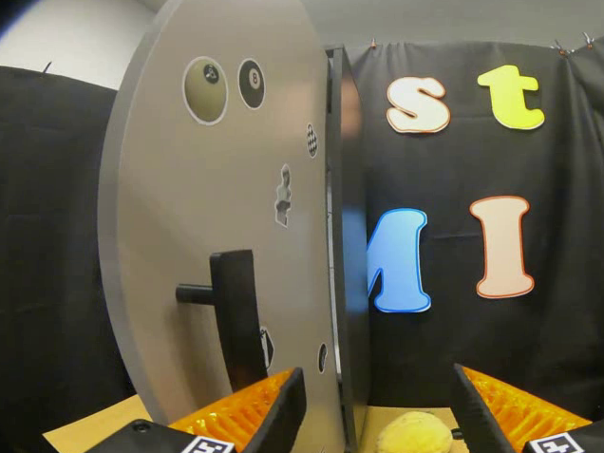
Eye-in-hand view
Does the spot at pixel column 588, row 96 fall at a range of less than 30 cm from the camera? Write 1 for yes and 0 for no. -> 0
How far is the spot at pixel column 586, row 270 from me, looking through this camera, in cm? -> Looks like 57.1 cm.
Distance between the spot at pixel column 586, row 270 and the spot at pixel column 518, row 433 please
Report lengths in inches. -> It's about 33.6 in.
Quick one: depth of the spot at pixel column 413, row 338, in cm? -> Somewhere near 78.0 cm.
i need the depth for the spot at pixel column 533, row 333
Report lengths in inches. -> That's 25.1 in.
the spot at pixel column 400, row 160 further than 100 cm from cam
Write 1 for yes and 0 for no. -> 0
